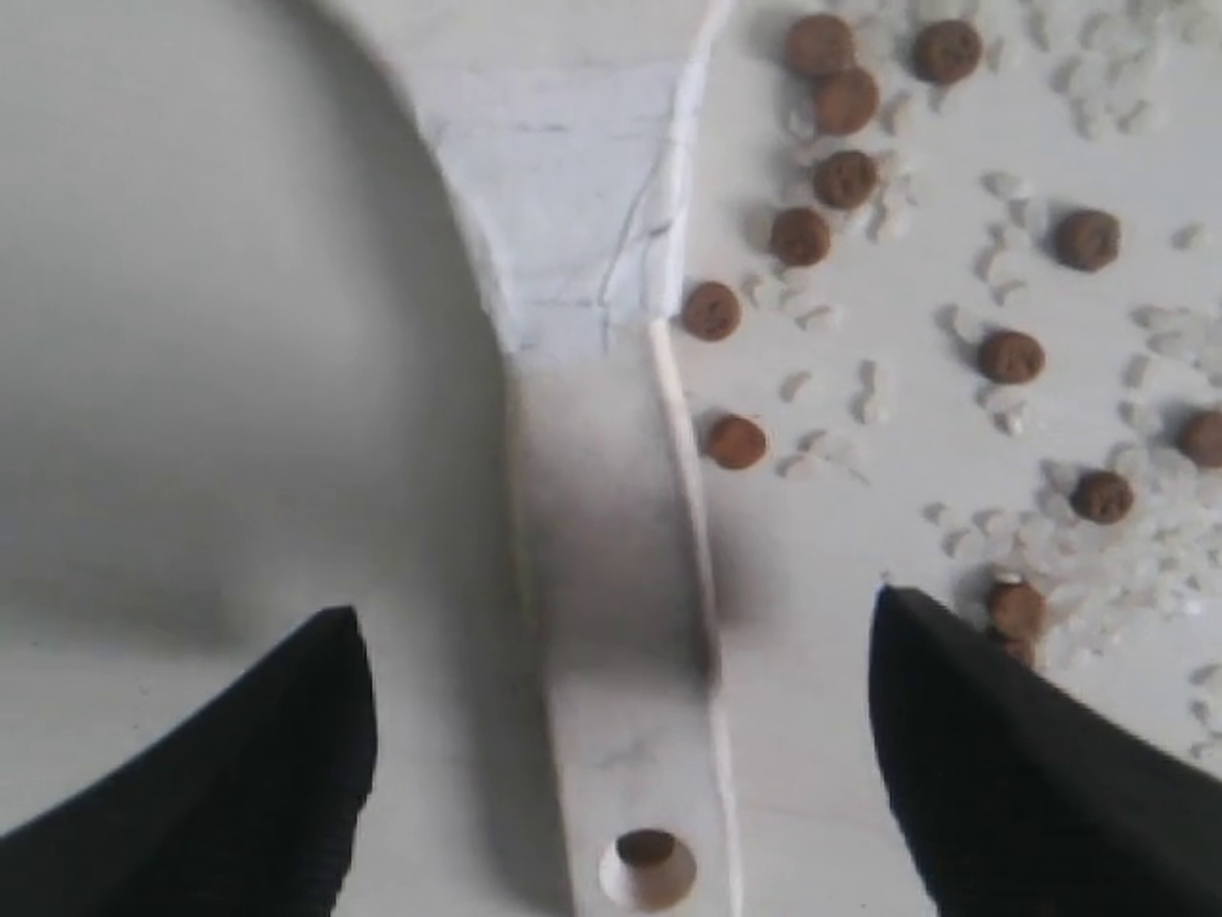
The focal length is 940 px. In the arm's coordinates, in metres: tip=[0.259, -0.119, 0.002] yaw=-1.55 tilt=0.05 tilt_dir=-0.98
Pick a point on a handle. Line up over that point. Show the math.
Handle: at (610, 516)
Where the gripper would land: (618, 649)
Error right in the picture ≈ -0.001 m
Error up in the picture ≈ 0.019 m
Picture right, in the arm's axes = (cos(yaw), sin(yaw)) = (cos(-1.55), sin(-1.55)) = (0.021, -1.000)
Picture up, in the arm's axes = (-sin(yaw), cos(yaw)) = (1.000, 0.021)
Move = error right * picture right + error up * picture up = -0.001 * (0.021, -1.000) + 0.019 * (1.000, 0.021) = (0.019, 0.001) m
Target = tip + move = (0.259, -0.119) + (0.019, 0.001) = (0.278, -0.118) m
Length of the move = sqrt(0.019^2 + 0.001^2) = 0.019 m
Lined up before the move (within 0.02 m)? 0.019 < 0.02, so yes
